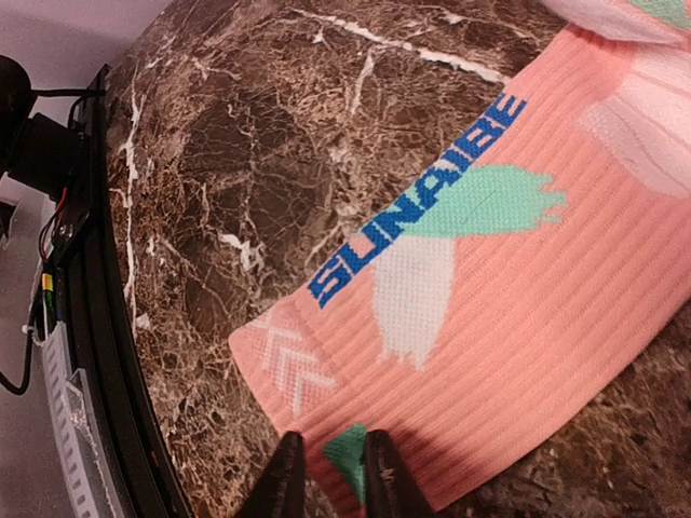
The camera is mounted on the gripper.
**gripper-frame offset to the sock at (x=495, y=297), in centimetres?**
To get to the sock at (x=495, y=297): 4.1 centimeters right, 4.0 centimeters up and 1.5 centimeters forward.

